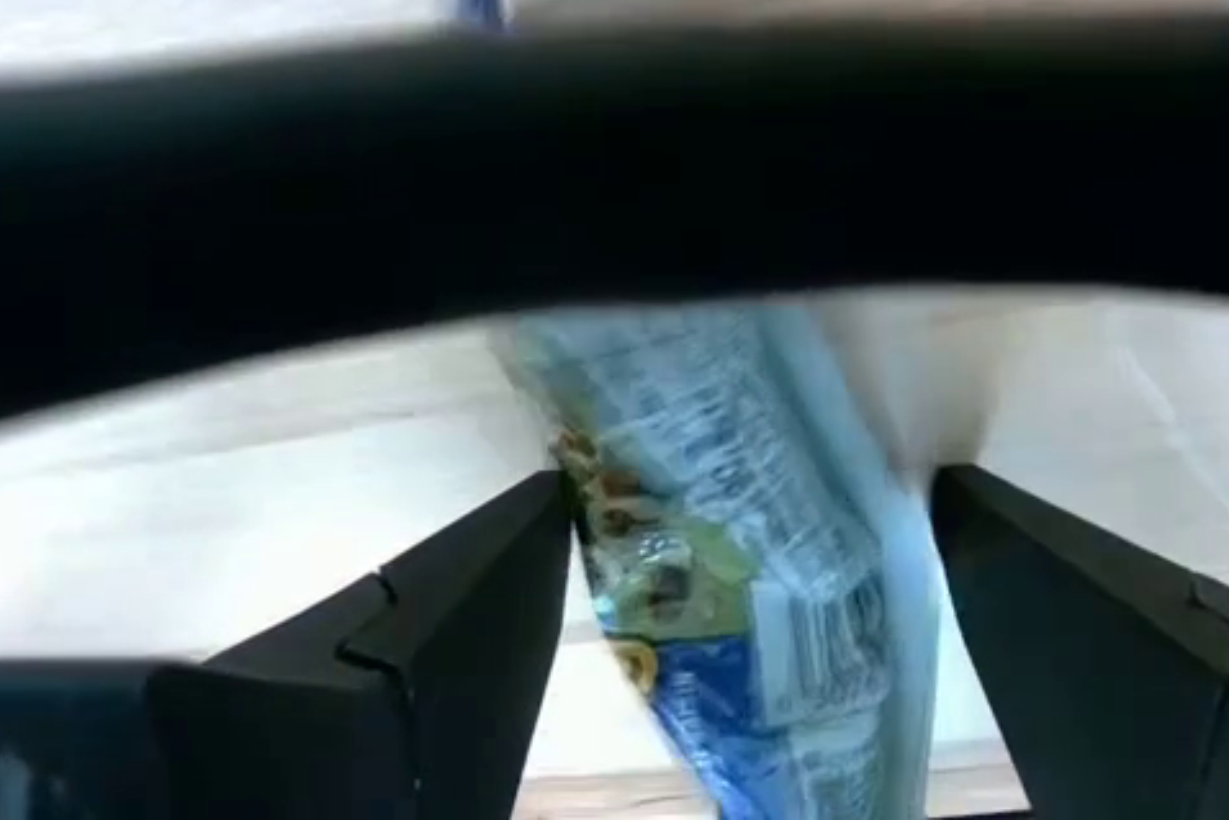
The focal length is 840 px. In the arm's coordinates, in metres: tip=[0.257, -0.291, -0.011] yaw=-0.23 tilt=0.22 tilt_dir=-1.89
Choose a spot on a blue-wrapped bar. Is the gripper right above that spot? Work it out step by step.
Blue-wrapped bar: pixel (734, 535)
Going straight down, the gripper lands at: (764, 510)
Gap right in the picture ≈ -0.003 m
Gap up in the picture ≈ 0.000 m
Picture right, in the arm's axes = (cos(yaw), sin(yaw)) = (cos(-0.23), sin(-0.23)) = (0.974, -0.228)
Picture up, in the arm's axes = (-sin(yaw), cos(yaw)) = (0.228, 0.974)
Move = gap right × picture right + gap up × picture up = -0.003 × (0.974, -0.228) + 0.000 × (0.228, 0.974) = (-0.003, 0.001) m
Target = tip + move = (0.257, -0.291) + (-0.003, 0.001) = (0.254, -0.290) m
Length of the move = √((-0.003)² + 0.001²) = 0.003 m
Lined up (within 0.02 m)? 0.003 < 0.02, so yes
